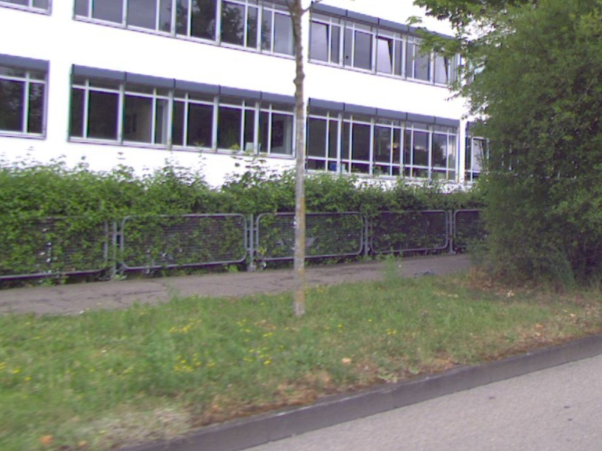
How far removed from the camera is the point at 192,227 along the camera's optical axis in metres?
12.2

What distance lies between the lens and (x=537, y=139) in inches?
340

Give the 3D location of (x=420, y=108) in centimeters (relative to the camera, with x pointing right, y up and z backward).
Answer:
(523, 493, -3185)

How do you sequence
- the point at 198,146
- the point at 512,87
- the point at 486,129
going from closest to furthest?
the point at 512,87, the point at 486,129, the point at 198,146

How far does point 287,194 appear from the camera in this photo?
13.3 meters

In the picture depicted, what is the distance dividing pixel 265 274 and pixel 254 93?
1629cm

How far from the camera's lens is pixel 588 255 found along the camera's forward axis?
360 inches

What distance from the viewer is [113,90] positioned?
957 inches

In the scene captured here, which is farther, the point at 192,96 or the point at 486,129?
the point at 192,96

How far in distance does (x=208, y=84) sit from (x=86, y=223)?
50.9 ft

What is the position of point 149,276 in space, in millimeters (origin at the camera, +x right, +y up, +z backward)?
(-2364, -757, -12079)

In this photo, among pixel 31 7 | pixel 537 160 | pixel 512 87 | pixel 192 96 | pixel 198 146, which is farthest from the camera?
pixel 192 96

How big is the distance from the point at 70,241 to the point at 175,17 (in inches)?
872

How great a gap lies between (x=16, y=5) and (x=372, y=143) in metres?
19.9

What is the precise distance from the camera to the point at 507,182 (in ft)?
30.2

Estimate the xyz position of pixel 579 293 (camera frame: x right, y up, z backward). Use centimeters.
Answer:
(331, -79, -865)

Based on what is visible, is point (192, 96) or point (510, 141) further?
point (192, 96)

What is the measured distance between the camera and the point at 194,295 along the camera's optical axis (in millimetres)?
9459

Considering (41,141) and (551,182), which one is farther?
(41,141)

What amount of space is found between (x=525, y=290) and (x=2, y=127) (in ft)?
59.2

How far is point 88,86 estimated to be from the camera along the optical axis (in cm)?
2383

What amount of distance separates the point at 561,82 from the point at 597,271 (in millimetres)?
2505

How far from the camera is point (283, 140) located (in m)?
29.4
